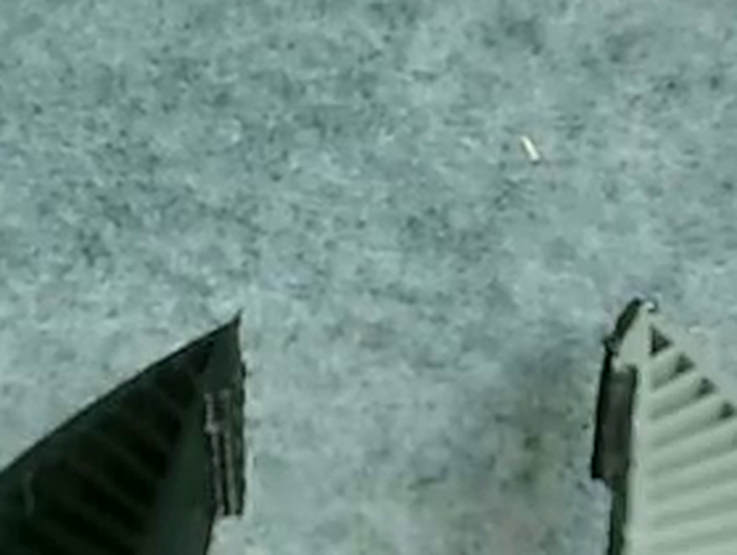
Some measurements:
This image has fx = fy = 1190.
[INFO] real distance the point at 519,56 to the point at 228,548 (inches): 2.6
[INFO] depth at the point at 228,548 (inches): 5.6
[INFO] direct distance the point at 717,133–the point at 299,43 (inches): 1.8
[INFO] sensor-to-point at 228,262 distance (inches): 5.2
[INFO] d(the point at 357,408, the point at 228,262) (inches): 0.9
